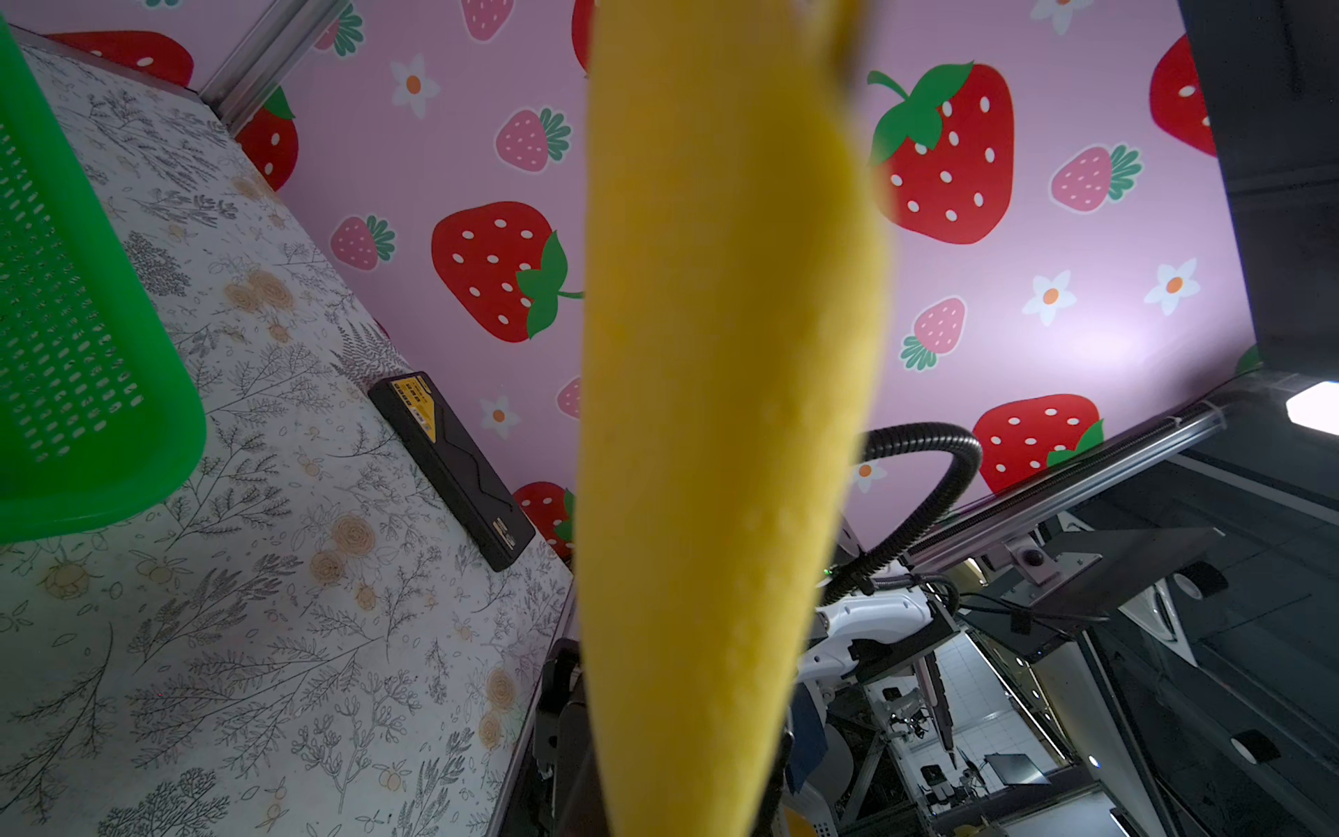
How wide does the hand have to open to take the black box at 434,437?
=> 2.9 in
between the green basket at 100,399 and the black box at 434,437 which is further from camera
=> The black box
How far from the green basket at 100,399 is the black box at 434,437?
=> 11.7 in
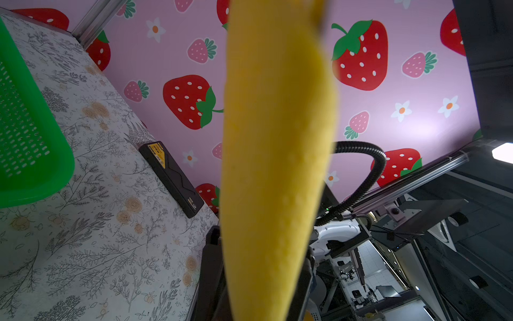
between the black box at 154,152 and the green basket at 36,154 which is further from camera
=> The black box
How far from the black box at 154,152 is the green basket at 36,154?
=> 11.4 in
